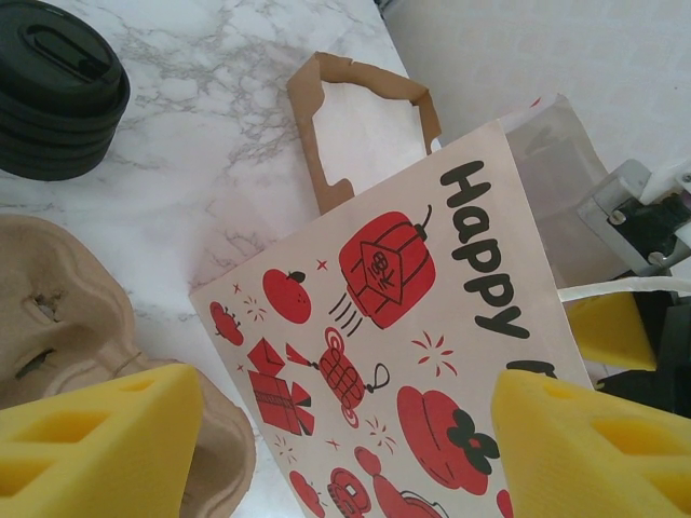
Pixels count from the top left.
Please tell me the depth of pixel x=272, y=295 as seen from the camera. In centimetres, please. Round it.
26 cm.

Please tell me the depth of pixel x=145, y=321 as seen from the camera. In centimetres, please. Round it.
31 cm.

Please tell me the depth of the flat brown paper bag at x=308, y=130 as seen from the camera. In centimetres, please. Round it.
45 cm.

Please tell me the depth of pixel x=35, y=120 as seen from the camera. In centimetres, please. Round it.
24 cm.

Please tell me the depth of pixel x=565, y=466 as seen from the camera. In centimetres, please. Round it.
7 cm.

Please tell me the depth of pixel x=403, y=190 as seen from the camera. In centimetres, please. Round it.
18 cm.

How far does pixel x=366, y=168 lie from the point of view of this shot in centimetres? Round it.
48 cm.

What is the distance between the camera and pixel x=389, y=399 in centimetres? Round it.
22 cm.

